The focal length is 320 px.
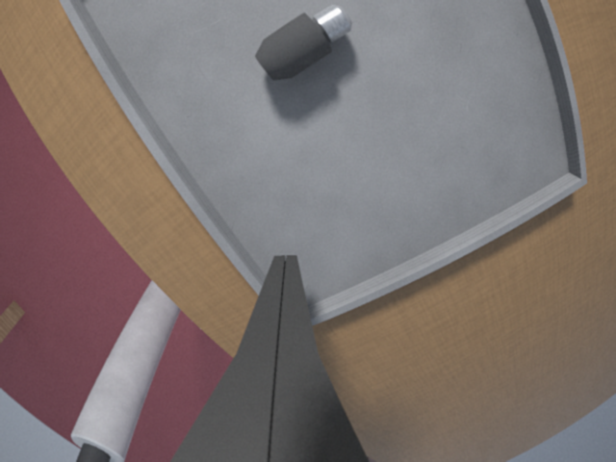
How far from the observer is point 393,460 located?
1.111 feet

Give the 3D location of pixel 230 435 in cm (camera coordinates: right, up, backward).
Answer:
(-1.9, -4.9, -6.3)

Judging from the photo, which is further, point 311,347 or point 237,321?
point 237,321

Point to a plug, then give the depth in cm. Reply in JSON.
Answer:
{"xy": [302, 42], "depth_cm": 10.7}

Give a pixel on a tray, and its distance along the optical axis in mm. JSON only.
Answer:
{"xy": [350, 132], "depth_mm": 144}

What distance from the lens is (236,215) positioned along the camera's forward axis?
0.163m

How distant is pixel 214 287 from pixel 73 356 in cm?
229.0

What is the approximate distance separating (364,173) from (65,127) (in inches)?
6.72

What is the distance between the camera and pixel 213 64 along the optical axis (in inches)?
5.00

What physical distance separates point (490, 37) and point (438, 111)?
51 millimetres

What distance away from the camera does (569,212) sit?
16.9cm

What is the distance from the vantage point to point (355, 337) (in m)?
0.212

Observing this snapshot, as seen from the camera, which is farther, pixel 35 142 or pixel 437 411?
pixel 35 142

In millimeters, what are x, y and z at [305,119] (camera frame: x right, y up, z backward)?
(-1, 52, -141)

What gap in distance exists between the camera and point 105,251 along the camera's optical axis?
125.2cm

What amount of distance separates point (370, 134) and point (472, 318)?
15.9cm

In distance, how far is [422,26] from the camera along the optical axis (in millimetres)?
119

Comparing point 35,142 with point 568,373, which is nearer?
point 568,373

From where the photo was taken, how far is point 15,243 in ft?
4.014
